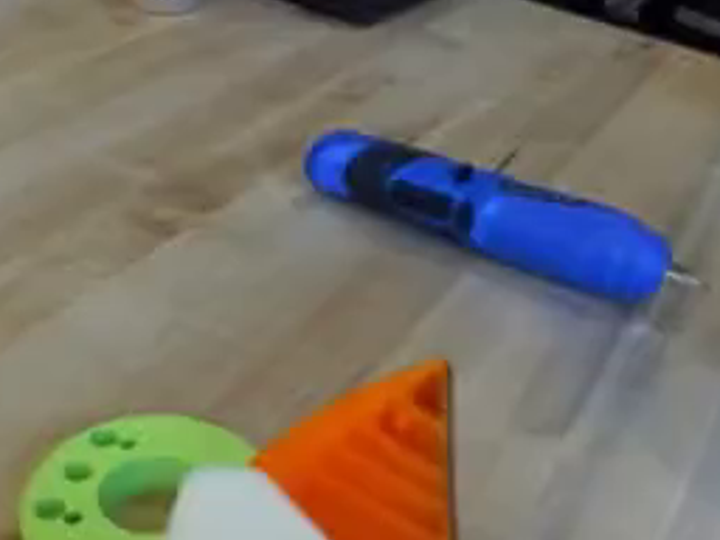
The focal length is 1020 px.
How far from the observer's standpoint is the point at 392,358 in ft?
1.564

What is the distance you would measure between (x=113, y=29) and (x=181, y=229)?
27.9cm

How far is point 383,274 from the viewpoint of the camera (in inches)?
21.20

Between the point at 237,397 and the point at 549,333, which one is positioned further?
the point at 549,333

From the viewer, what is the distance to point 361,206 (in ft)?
1.954

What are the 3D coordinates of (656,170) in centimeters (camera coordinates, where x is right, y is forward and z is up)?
(20.3, 69.7, 6.8)

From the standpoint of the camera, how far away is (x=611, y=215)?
53.4 centimetres

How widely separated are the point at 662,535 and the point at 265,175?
1.055ft

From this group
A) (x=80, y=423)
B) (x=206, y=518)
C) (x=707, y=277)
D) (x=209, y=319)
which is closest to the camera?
(x=206, y=518)

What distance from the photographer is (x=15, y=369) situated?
437mm

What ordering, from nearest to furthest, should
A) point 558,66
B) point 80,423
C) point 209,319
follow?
point 80,423
point 209,319
point 558,66

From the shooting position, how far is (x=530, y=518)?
397 mm

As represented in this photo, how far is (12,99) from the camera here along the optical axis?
0.651 meters

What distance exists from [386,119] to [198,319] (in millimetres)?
268

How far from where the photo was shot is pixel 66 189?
57.0 cm

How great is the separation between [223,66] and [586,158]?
0.860 feet

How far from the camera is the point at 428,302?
0.521 metres

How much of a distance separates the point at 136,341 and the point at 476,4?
1.922 feet

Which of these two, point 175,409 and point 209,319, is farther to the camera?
point 209,319

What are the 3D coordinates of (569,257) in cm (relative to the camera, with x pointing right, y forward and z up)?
(10.9, 53.0, 0.6)

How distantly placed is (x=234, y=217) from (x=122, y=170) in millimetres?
78

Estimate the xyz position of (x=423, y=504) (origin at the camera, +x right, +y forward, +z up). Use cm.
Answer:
(0.8, 13.1, -3.0)

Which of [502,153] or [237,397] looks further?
[502,153]
